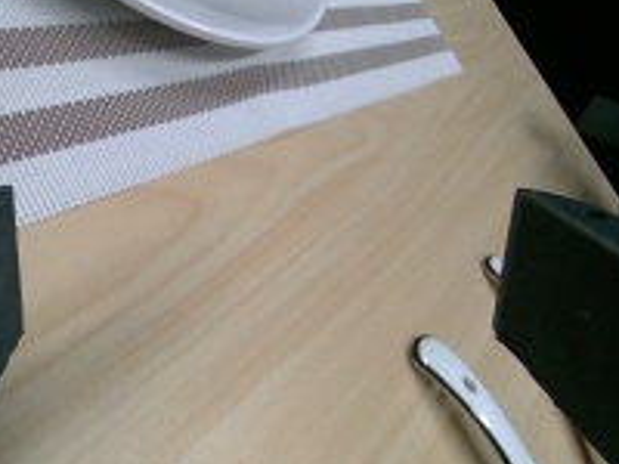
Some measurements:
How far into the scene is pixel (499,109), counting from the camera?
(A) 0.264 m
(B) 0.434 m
B

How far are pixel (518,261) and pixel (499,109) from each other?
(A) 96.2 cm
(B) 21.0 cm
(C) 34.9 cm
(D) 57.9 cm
C

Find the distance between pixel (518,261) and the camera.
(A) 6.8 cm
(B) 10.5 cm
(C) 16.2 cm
B

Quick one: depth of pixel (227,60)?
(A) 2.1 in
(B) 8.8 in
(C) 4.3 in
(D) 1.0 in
B

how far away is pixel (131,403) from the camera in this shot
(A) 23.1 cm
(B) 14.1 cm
B

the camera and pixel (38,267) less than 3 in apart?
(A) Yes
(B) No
B

